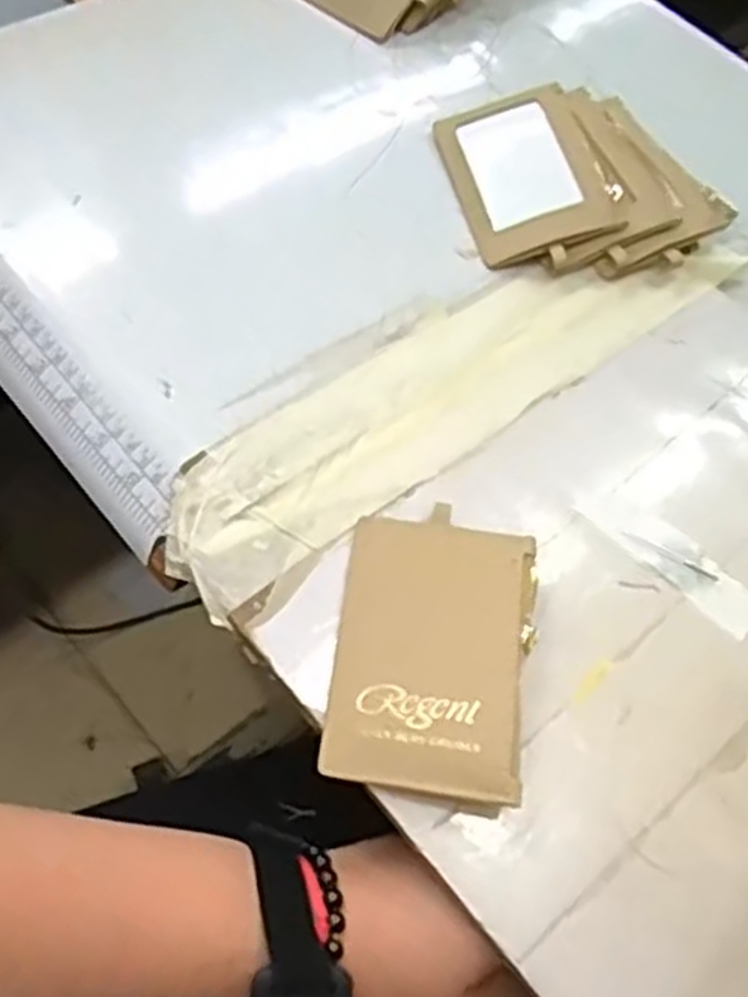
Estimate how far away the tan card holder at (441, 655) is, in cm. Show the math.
Edge pixels: (441, 505), (441, 800)
Physical size ≈ 11.7 cm
Size in pixels = 800 − 505 = 295 px
Focal length ≈ 950 px
Depth = focal length × physical size ÷ size in pixels = 950 × 11.7 ÷ 295 = 37.7 cm
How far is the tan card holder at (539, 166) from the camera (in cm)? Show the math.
Edge pixels: (504, 99), (564, 249)
Physical size ≈ 8.8 cm
Size in pixels = √((564 − 504)² + (249 − 99)²) = 162 px
Depth = focal length × physical size ÷ size in pixels = 950 × 8.8 ÷ 162 = 51.6 cm
